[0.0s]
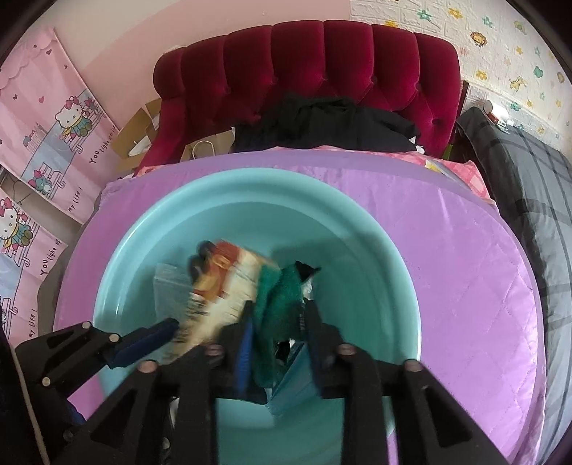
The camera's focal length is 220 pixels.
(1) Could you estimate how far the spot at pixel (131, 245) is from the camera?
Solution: 17.8 cm
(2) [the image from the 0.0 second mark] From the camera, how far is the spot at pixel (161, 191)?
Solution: 32.4 cm
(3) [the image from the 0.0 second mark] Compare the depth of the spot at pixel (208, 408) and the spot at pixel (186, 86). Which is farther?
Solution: the spot at pixel (186, 86)
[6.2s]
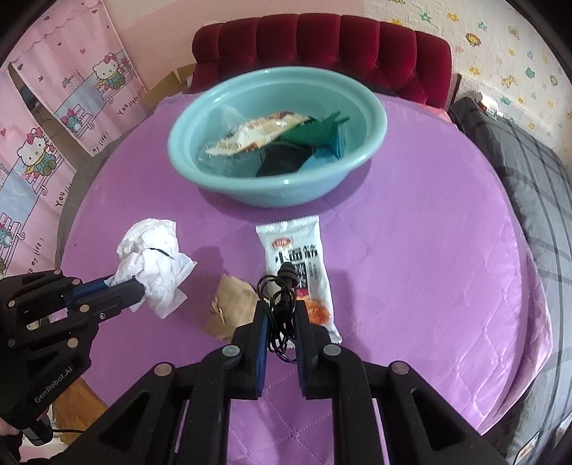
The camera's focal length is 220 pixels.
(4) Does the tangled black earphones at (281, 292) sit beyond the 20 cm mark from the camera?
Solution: no
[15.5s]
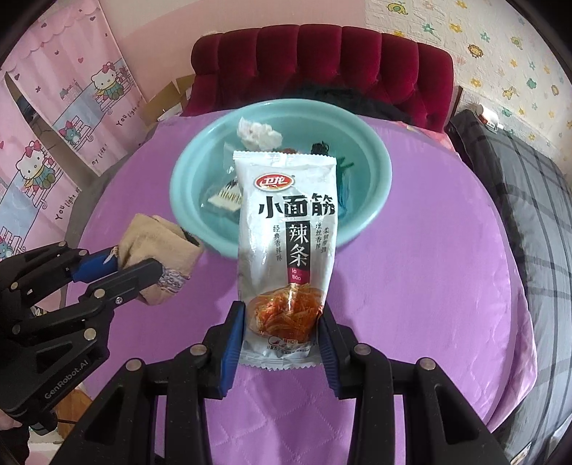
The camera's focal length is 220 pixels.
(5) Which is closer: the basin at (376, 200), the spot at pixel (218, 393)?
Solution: the spot at pixel (218, 393)
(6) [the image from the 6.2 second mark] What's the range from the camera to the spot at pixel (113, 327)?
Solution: 22.5 cm
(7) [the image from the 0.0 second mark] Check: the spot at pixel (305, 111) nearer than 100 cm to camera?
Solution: yes
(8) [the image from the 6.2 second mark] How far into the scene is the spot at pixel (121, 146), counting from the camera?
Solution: 39.8 cm
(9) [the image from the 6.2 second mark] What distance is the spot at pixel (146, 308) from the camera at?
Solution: 23.6 cm
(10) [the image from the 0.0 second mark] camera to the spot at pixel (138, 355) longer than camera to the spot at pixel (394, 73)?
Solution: no
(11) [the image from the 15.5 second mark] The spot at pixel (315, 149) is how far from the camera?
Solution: 31.0 cm
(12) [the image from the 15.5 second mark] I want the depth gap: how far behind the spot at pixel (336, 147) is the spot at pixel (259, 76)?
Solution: 52.3 cm
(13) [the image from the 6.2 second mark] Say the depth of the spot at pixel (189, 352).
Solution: 20.9 cm
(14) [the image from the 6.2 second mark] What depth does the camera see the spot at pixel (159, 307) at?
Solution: 13.5 cm
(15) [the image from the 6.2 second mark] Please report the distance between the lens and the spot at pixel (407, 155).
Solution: 29.7 cm
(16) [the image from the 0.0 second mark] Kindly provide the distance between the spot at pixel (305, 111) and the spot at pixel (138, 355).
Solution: 64.2 cm
